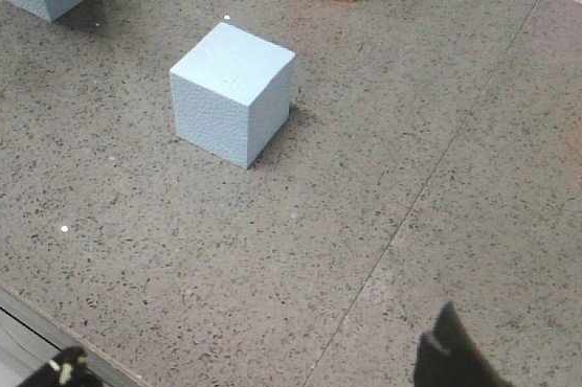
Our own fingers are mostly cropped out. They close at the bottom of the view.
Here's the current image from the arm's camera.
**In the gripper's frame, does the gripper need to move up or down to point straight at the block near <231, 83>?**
up

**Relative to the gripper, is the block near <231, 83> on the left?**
yes

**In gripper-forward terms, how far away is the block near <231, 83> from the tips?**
~9.3 in

